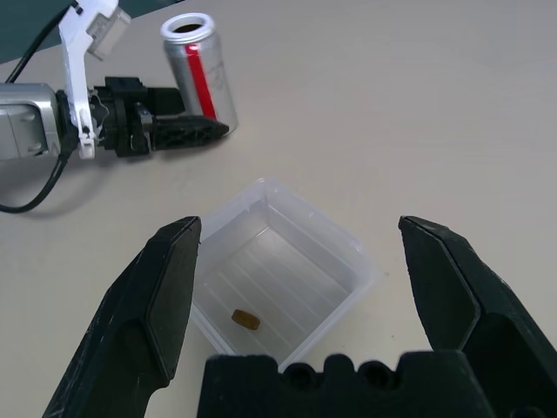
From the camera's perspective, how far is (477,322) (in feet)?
0.252

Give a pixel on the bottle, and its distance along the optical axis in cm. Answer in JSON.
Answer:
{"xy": [200, 70], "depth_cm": 34.0}

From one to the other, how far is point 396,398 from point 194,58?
0.341 meters

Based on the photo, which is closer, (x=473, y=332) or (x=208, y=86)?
(x=473, y=332)

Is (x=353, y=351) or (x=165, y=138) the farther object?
(x=165, y=138)

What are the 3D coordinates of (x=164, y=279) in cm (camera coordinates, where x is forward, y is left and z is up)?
(8.9, 2.8, -1.8)

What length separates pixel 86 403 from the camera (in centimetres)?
6.1

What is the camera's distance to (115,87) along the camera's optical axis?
12.99 inches

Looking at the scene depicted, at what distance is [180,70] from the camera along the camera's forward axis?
0.340 metres

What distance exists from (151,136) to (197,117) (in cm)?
5.1

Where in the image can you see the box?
(278, 279)

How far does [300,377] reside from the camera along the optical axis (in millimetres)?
64

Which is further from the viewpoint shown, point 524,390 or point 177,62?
point 177,62

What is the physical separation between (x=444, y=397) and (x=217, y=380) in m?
0.039

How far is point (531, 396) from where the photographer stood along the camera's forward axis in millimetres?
67

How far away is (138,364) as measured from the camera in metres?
0.080

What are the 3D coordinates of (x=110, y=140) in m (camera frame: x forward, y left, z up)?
(0.336, 0.161, 0.068)

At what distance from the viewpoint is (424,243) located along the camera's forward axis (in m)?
0.105

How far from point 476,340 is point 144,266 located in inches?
3.31
